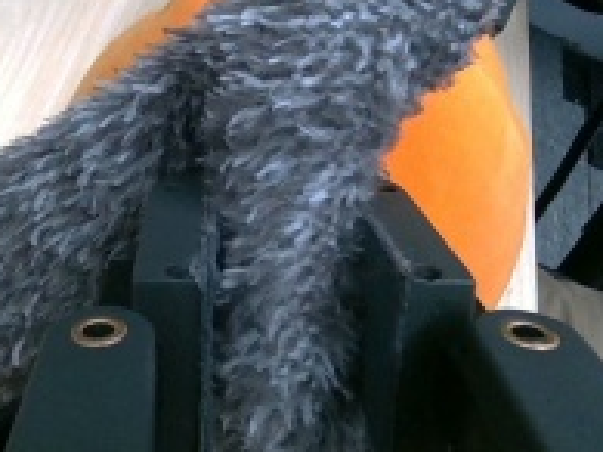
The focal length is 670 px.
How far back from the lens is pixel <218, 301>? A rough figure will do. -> It's 9 centimeters away.
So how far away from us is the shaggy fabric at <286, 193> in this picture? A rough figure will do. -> About 9 centimeters.
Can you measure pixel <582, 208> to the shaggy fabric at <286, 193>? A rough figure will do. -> I'd say 130 centimeters.
